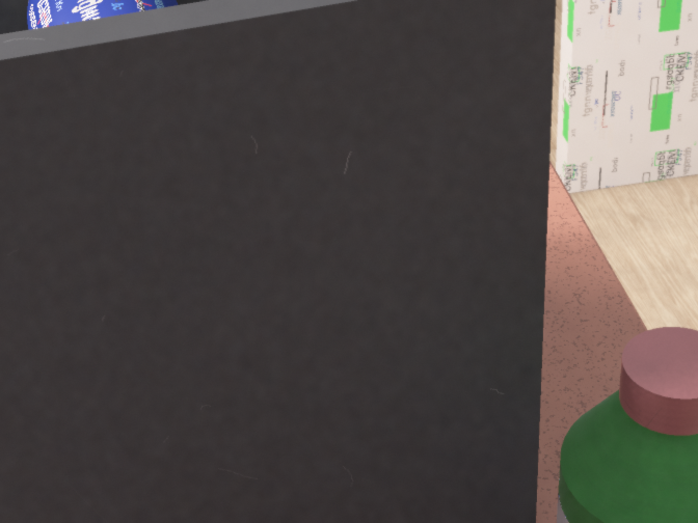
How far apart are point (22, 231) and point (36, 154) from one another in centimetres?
2.3

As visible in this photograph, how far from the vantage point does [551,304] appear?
1.951ft

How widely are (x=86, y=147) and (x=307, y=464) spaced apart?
0.438ft

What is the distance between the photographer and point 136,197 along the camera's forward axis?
0.358 meters

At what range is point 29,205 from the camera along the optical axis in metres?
0.351

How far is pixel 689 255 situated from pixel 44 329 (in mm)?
1608

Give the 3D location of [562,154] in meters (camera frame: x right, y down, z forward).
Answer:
(0.309, -0.156, 2.001)

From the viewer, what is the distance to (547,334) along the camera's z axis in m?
0.579

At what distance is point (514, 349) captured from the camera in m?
0.425

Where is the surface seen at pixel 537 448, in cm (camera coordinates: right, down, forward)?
(6.2, 6.1, 45.3)

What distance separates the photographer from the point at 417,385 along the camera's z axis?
0.422 meters

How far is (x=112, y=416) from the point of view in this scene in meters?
0.397

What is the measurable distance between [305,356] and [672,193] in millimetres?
1682

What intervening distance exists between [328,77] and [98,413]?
119 mm

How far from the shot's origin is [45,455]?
0.398 metres

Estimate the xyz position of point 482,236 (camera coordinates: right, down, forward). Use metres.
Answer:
(0.038, -0.007, 0.396)

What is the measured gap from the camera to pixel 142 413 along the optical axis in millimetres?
399
